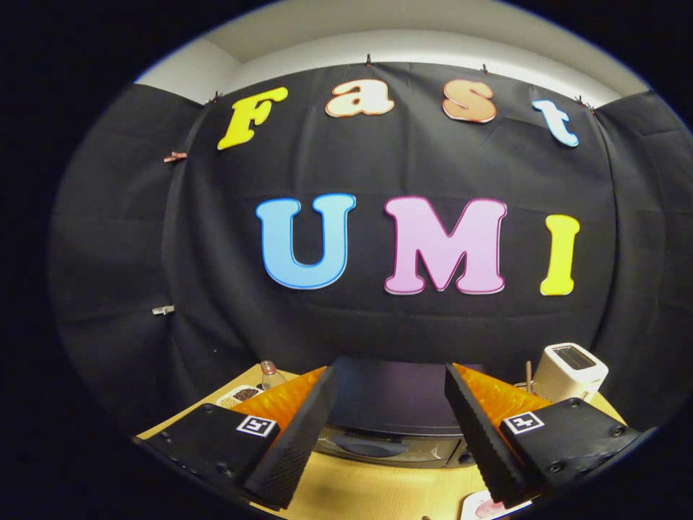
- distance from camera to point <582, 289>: 478 millimeters
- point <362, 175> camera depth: 648 millimeters
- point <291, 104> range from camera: 691 millimeters
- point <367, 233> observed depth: 659 millimeters
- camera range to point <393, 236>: 641 millimeters
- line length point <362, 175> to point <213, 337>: 974 millimeters
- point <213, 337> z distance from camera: 871 millimeters
